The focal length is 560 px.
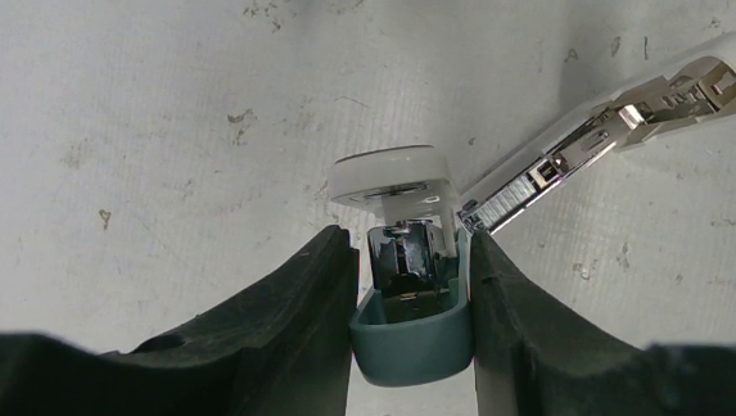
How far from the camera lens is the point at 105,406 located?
4.5 centimetres

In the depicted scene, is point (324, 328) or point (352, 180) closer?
point (324, 328)

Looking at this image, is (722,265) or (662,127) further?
(722,265)

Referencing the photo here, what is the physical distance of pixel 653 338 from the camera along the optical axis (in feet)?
0.986

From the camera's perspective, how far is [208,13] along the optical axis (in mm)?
310

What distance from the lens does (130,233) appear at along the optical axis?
1.094 ft

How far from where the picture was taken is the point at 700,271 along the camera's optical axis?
291 millimetres

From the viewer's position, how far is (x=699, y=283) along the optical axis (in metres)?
0.292

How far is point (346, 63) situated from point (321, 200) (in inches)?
3.03

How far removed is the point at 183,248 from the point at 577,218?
22.3cm

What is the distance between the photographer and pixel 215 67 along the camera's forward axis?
12.35 inches

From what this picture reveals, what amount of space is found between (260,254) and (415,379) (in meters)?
0.213

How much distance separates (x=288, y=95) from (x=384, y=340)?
213mm

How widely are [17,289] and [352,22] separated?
24.9cm

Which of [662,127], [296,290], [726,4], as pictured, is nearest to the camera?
[296,290]

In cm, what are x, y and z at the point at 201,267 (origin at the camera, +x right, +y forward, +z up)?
(-9.4, 33.1, -3.3)

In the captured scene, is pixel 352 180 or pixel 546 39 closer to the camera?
pixel 352 180

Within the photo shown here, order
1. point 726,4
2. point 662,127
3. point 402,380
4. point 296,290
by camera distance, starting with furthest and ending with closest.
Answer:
point 726,4
point 662,127
point 402,380
point 296,290

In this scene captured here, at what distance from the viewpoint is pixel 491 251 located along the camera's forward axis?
0.394 feet

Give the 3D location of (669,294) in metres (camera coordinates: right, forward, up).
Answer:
(0.169, 0.296, -0.049)

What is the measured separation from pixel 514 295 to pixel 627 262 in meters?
0.235

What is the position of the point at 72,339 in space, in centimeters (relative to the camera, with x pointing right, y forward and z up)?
(-17.0, 34.7, -7.6)

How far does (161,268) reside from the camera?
1.096 feet
